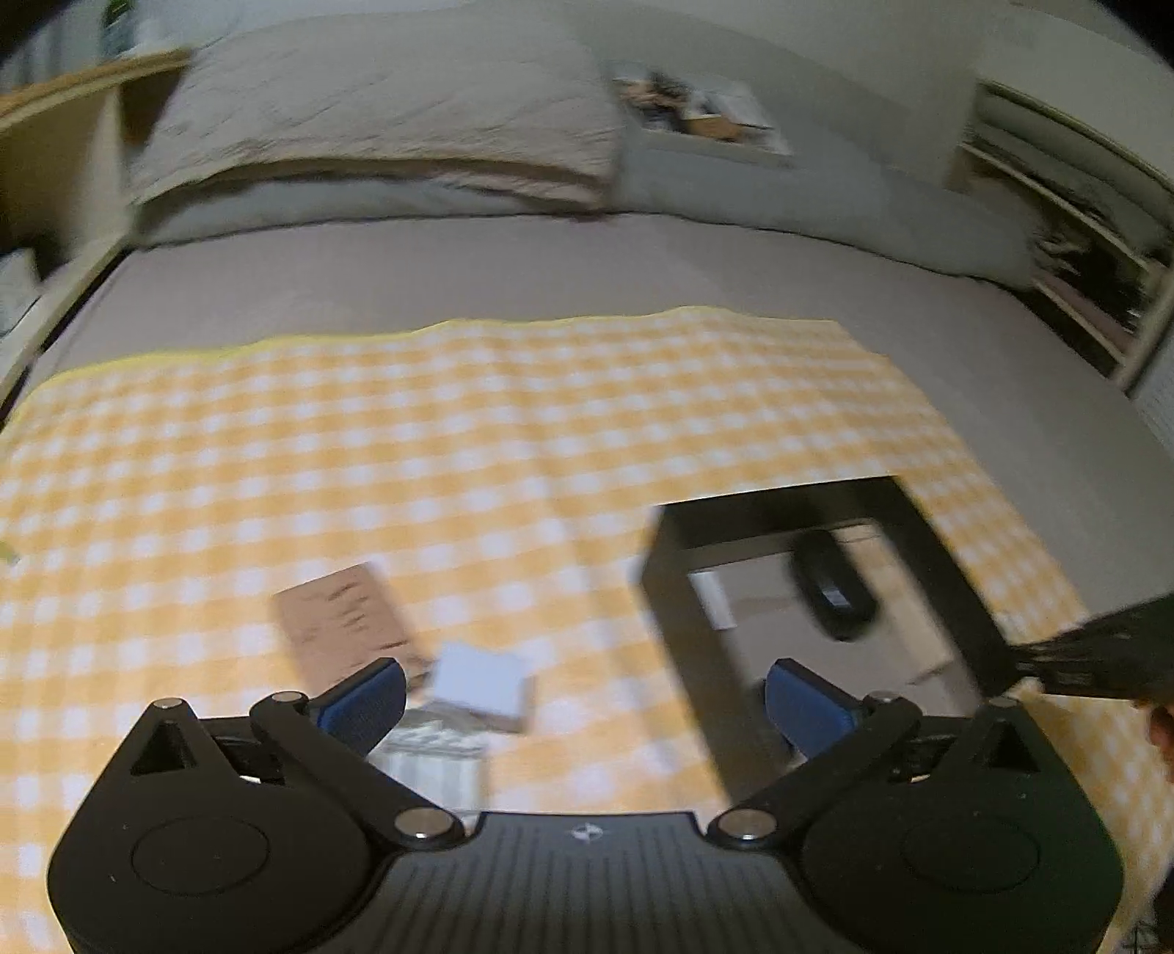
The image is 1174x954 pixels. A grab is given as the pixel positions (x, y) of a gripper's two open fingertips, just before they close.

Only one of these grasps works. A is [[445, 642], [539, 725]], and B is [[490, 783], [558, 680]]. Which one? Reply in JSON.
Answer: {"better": "A", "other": "slips"}

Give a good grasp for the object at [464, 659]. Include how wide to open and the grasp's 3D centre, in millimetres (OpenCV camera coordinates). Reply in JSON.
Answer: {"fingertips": [[462, 747], [477, 645]], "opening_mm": 59, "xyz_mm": [-60, 81, 270]}

